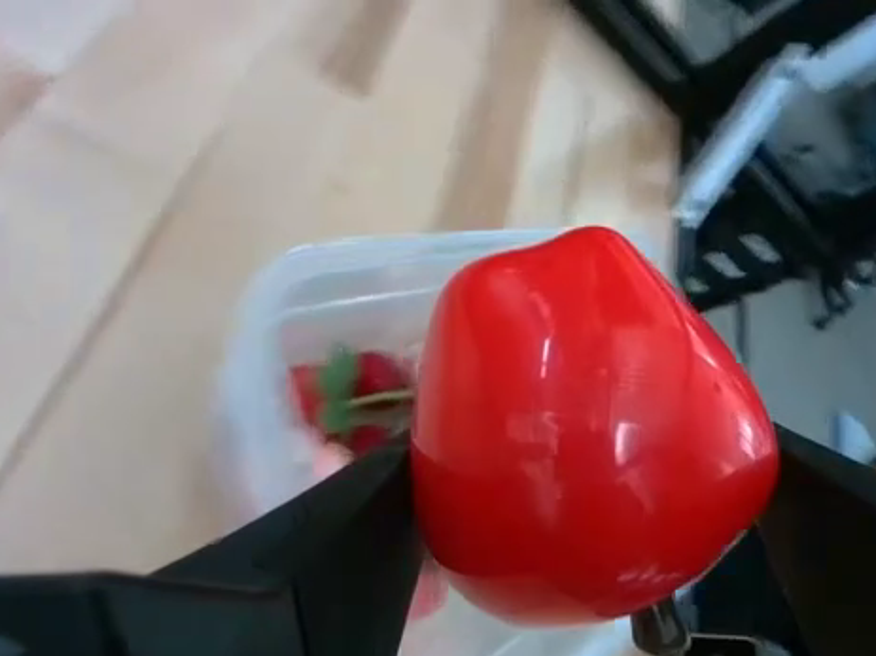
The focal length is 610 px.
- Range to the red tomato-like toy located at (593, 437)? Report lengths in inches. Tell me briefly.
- The red tomato-like toy located at (593, 437) sits about 3.0in away.
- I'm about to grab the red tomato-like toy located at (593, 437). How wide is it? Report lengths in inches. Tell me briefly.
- Roughly 2.0in.
